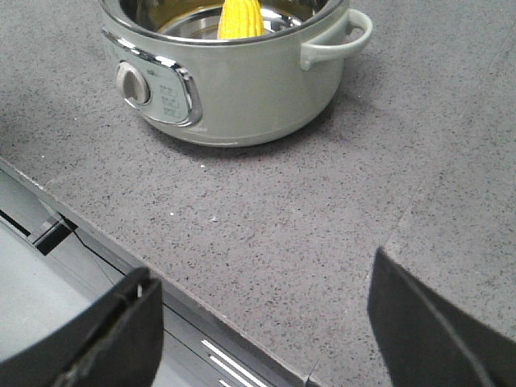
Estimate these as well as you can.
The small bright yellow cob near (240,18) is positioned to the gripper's left.
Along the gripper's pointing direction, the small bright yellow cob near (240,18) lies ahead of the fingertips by 0.346 metres.
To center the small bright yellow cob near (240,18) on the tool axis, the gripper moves 0.021 metres to the left and 0.087 metres up.
